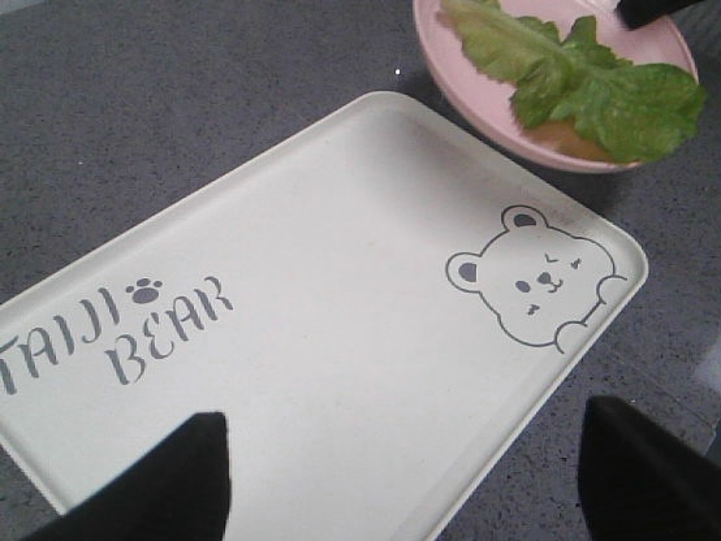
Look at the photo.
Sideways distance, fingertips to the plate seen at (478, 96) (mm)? Right: 58 mm.
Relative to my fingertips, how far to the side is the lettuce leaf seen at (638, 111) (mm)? Right: 165 mm.
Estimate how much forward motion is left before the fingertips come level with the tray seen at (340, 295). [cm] 28 cm.
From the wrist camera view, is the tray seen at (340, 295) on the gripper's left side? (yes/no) Yes.
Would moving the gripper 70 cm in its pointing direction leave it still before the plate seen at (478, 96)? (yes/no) No.
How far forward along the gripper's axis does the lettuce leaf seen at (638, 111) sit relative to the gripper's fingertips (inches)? 14 in.
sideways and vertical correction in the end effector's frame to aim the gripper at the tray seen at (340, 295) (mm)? Left: 35 mm; down: 87 mm.
